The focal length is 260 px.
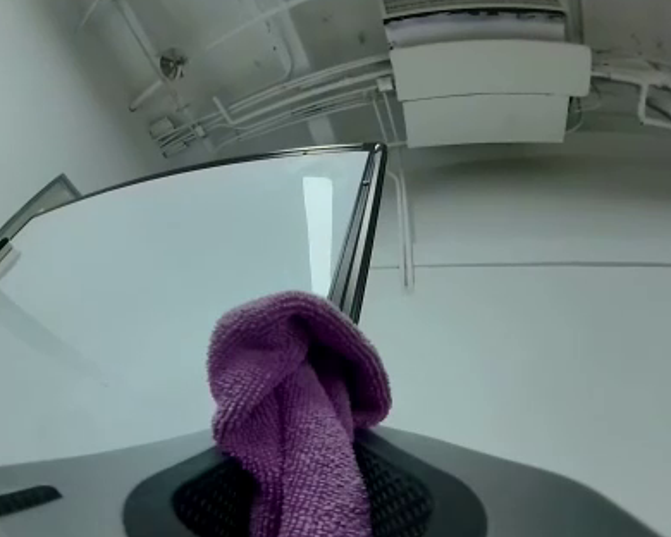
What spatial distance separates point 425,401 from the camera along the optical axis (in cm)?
69.5

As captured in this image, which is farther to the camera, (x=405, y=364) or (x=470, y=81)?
(x=470, y=81)

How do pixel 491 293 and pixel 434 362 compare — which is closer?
pixel 434 362

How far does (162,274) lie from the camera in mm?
210

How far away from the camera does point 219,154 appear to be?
1.97 metres

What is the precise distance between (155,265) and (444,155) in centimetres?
182.5

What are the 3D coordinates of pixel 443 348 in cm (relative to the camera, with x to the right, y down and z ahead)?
(35.1, 25.3, 79.0)

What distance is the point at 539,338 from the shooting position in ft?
2.34

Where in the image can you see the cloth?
[295,467]

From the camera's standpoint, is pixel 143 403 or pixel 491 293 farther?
pixel 491 293

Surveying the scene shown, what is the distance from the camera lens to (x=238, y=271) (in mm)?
195

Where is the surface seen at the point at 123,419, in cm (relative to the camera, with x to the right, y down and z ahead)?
(-13.6, 9.5, 11.9)

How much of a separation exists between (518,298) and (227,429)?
1019mm

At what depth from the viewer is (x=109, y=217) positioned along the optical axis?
0.34m

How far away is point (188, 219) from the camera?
0.27 meters

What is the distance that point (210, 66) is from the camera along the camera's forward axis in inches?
61.45

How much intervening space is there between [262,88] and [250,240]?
2.02m

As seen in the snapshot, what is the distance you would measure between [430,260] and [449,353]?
16.25 inches
